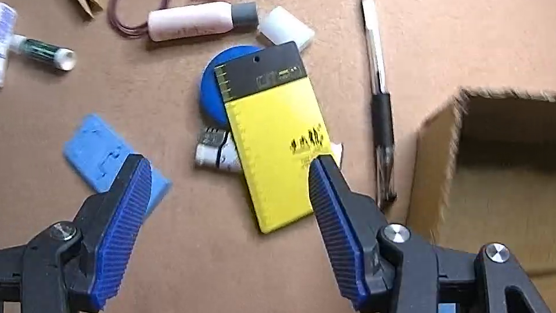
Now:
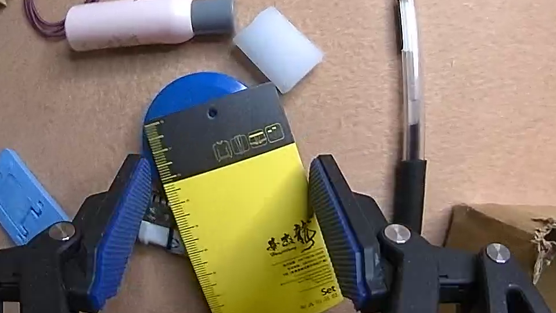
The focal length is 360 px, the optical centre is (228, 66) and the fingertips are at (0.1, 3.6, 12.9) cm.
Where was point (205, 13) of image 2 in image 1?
[240, 12]
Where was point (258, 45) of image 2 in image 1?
[274, 30]
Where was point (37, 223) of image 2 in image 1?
[113, 166]
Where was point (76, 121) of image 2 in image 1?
[150, 89]
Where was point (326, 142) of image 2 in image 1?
[321, 87]
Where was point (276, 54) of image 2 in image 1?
[285, 35]
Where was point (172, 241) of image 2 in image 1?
[220, 157]
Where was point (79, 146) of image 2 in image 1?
[152, 104]
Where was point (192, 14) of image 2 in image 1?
[232, 13]
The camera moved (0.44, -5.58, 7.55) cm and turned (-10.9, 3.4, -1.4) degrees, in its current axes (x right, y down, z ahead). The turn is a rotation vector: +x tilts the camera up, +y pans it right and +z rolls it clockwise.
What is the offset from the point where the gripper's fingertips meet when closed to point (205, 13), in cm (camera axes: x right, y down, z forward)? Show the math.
Same point in image 1: (240, 12)
Lens distortion: small
Without the rotation = (240, 12) rotated by (10.9, -3.4, 1.4) degrees = (221, -61)
Shift in y = -61 - 13 = -74 px
Pixels from centre = -61 - 66 = -127 px
Depth = (focal length × move down - pixels from centre × move ahead) / shift = (360 × (-5.58) - (-127) × 7.55) / (-74) = (-2008.8 - (-958.85)) / (-74) = -1049.95 / (-74) = 14.2 cm
Right of the camera = (x - centre x) × depth / focal length = (205 - 228) × 14.2 / 360 = -0.9 cm
Down from the camera = (y - centre y) × depth / focal length = (13 - 66) × 14.2 / 360 = -2.1 cm
From the fingertips = (right, down, depth) - fingertips = (-0.9, -2.1, 14.2) - (0.1, 3.6, 12.9) = (-1.0, -5.7, 1.3) cm
Would the fingertips close on that exact spot? no
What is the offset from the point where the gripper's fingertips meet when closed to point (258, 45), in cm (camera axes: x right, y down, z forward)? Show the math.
Same point in image 1: (274, 30)
Lens distortion: small
Without the rotation = (274, 30) rotated by (10.9, -3.4, 1.4) degrees = (255, -40)
Shift in y = -40 - 45 = -85 px
Pixels from centre = -40 - 66 = -106 px
Depth = (focal length × move down - pixels from centre × move ahead) / shift = (360 × (-5.58) - (-106) × 7.55) / (-85) = (-2008.8 - (-800.3)) / (-85) = -1208.5 / (-85) = 14.2 cm
Right of the camera = (x - centre x) × depth / focal length = (258 - 228) × 14.2 / 360 = 1.2 cm
Down from the camera = (y - centre y) × depth / focal length = (45 - 66) × 14.2 / 360 = -0.8 cm
From the fingertips = (right, down, depth) - fingertips = (1.2, -0.8, 14.2) - (0.1, 3.6, 12.9) = (1.1, -4.4, 1.3) cm
Would the fingertips close on that exact spot? no
